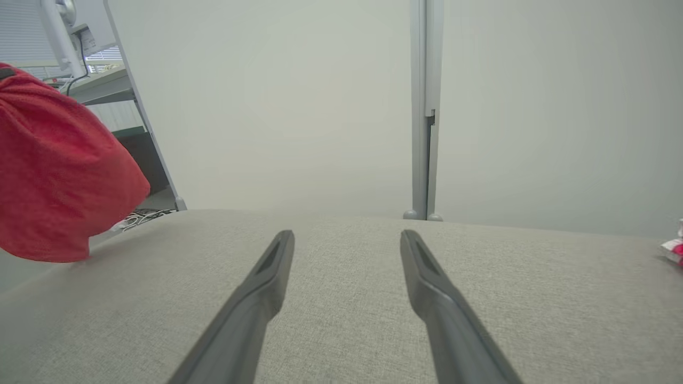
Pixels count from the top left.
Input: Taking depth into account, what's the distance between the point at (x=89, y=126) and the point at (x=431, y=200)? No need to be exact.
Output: Roughly 67 centimetres
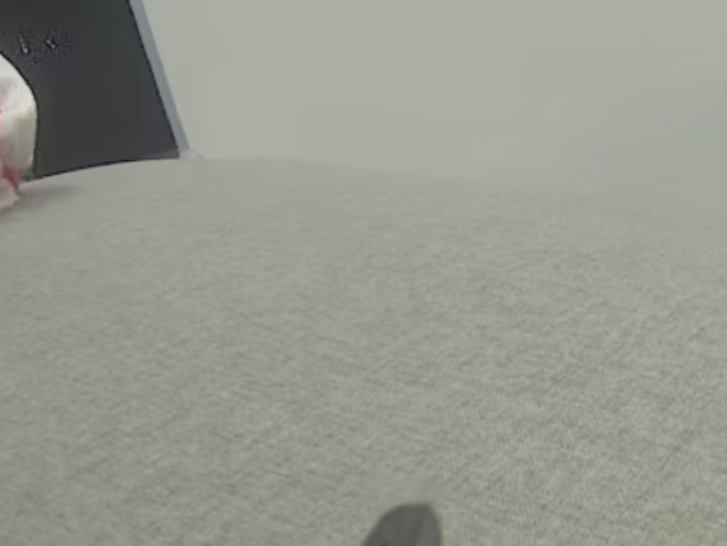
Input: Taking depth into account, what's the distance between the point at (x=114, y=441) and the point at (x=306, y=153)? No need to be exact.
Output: Roughly 79 centimetres
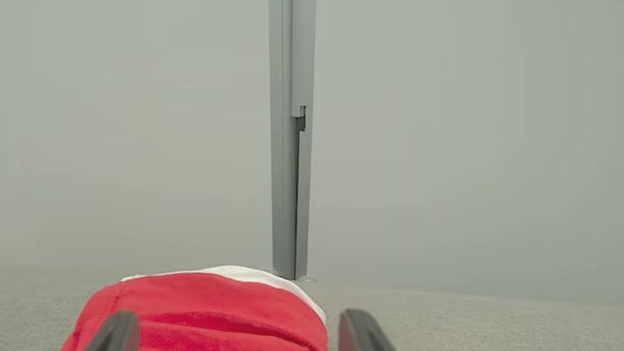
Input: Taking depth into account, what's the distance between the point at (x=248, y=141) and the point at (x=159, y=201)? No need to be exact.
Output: Roughly 18 centimetres
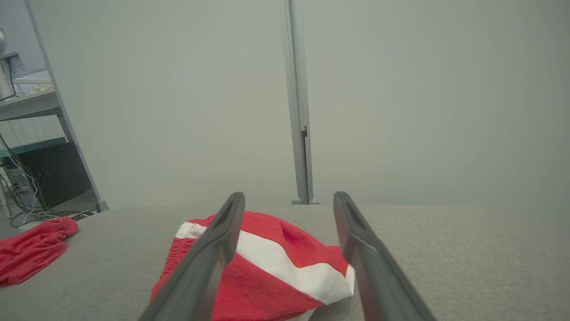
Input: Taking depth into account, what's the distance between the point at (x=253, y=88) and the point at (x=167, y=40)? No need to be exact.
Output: Roughly 33 centimetres
